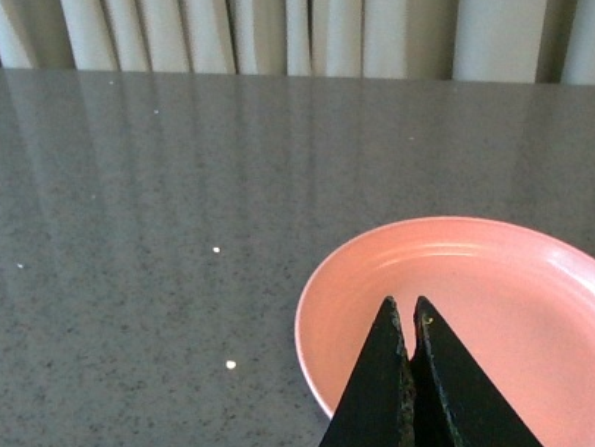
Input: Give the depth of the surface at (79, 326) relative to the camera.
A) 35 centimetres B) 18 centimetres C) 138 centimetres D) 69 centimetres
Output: A) 35 centimetres
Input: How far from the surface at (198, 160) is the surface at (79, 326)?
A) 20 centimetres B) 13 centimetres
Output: A) 20 centimetres
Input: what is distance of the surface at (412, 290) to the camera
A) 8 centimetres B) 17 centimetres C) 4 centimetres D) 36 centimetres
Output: D) 36 centimetres
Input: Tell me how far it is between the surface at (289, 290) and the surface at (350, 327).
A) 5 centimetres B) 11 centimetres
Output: A) 5 centimetres
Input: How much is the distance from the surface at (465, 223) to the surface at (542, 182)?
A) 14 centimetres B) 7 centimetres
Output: A) 14 centimetres
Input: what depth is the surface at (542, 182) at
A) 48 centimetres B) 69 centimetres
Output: A) 48 centimetres
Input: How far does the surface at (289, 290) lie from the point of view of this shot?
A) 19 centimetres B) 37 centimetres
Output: B) 37 centimetres
